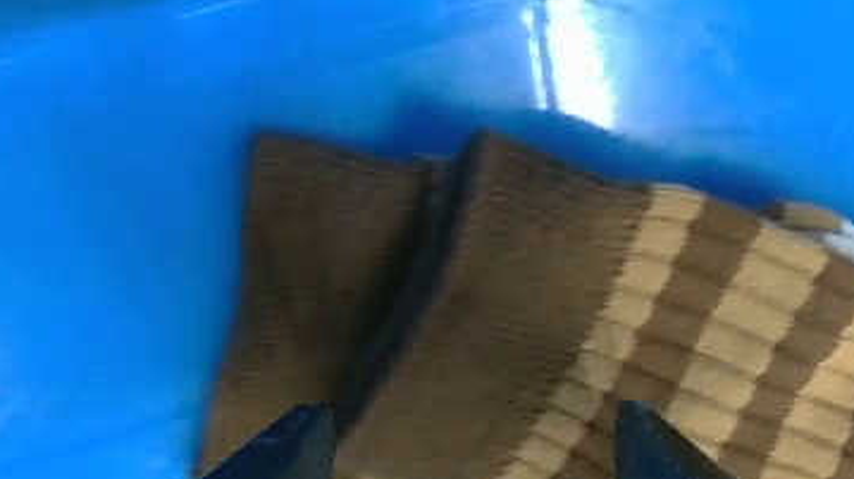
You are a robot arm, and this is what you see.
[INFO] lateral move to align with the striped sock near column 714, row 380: 4.1 cm to the right
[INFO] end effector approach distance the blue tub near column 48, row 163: 2.6 cm
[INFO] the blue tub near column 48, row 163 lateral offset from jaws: 6.4 cm to the left
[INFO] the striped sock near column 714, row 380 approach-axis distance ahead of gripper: 0.9 cm
